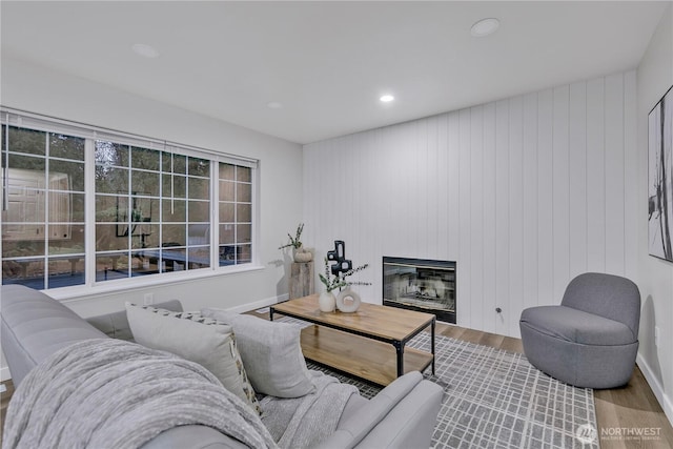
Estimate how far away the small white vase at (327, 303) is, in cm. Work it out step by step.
Edge pixels: (327, 291), (327, 313)
Actual size ≈ 18.1 cm
Size in pixels = 313 − 291 = 22 px
Focal length ≈ 300 px
Depth = focal length × actual size ÷ size in pixels = 300 × 18.1 ÷ 22 = 246.8 cm
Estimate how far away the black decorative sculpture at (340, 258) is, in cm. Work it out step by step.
Edge pixels: (333, 241), (345, 273)
Actual size ≈ 33.3 cm
Size in pixels = √((345 − 333)² + (273 − 241)²) = 34 px
Depth = focal length × actual size ÷ size in pixels = 300 × 33.3 ÷ 34 = 293.8 cm
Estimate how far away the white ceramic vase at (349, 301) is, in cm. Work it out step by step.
Edge pixels: (348, 287), (348, 313)
Actual size ≈ 22.0 cm
Size in pixels = 313 − 287 = 26 px
Depth = focal length × actual size ÷ size in pixels = 300 × 22.0 ÷ 26 = 253.8 cm
